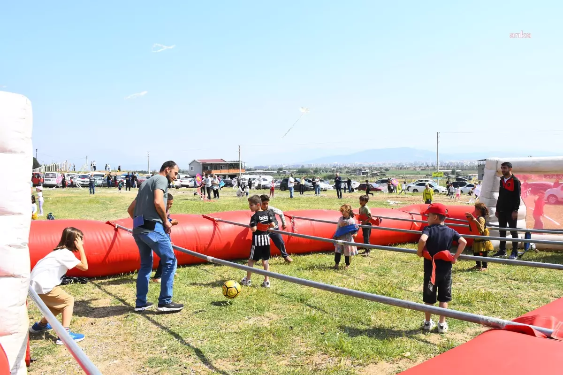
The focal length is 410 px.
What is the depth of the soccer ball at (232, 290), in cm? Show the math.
Endpoints: (232, 279), (232, 299)
True size ~ 26.6 cm
Size in pixels = 299 - 279 = 20 px
Depth = focal length * true size / size in pixels = 410 * 26.6 / 20 = 545.3 cm
